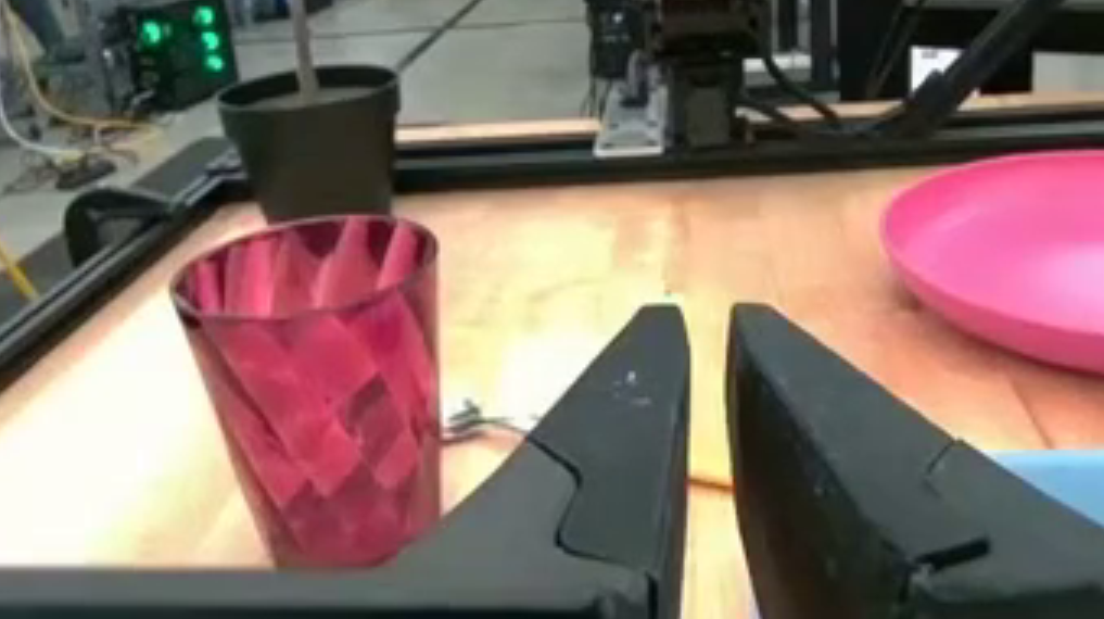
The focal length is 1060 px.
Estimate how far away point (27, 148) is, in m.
4.138
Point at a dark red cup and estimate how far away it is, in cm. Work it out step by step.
Pixel: (327, 447)
Endpoints: (210, 395), (437, 388)
Size in the image = √((437 − 210)² + (395 − 388)²) = 227 px
True size ≈ 7.3 cm
Depth = focal length × true size / size in the image = 1060 × 7.3 / 227 = 34.1 cm
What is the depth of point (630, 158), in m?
0.765
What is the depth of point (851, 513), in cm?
6.8
